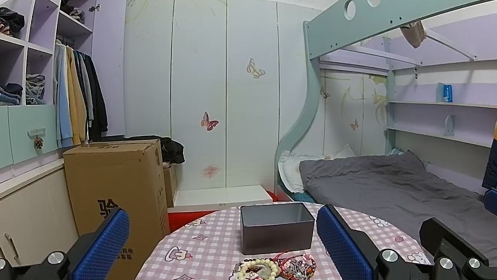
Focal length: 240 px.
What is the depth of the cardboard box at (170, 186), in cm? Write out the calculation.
True size ≈ 25.9 cm
Endpoints: (169, 165), (172, 207)
Size in pixels = √((172 - 169)² + (207 - 165)²) = 42 px
Depth = focal length × true size / size in pixels = 240 × 25.9 / 42 = 148.0 cm
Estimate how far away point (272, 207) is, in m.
0.497
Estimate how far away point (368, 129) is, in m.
1.779
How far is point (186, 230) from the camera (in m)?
0.513
